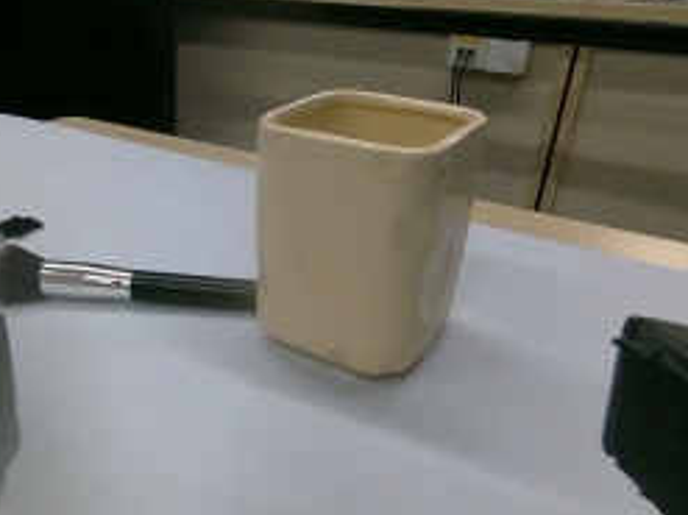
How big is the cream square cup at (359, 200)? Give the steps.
Actual span ≈ 13.0 cm
Endpoints: (333, 363), (377, 97)
Span in the image = sqrt((377 - 333)^2 + (363 - 97)^2) = 270 px
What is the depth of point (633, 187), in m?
1.34
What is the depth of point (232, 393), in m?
0.27
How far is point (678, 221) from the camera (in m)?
1.32
